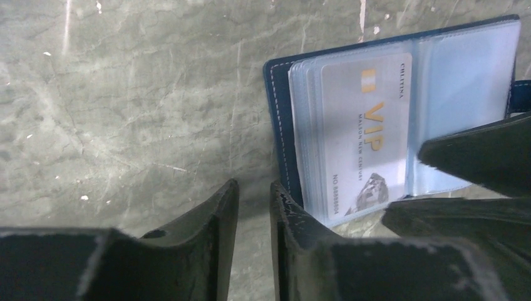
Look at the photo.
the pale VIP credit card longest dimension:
8.5 cm
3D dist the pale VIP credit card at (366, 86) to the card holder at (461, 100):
6.4 cm
